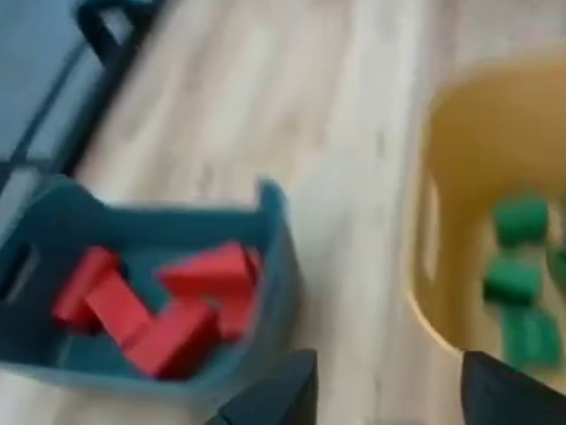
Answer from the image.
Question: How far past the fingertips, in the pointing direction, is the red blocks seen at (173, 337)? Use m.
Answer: That'd be 0.205 m.

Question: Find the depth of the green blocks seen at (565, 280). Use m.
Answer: The green blocks seen at (565, 280) sit about 0.311 m away.

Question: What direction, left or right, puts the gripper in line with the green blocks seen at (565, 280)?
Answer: Should be right.

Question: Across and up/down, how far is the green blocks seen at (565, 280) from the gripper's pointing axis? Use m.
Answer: The alignment correction needed for the green blocks seen at (565, 280) in gripper coordinates is 0.123 m right and 0.048 m down.

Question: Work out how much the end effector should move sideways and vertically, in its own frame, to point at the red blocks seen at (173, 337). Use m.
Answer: To center the red blocks seen at (173, 337) on the tool axis, the gripper moves 0.125 m left and 0.090 m down.

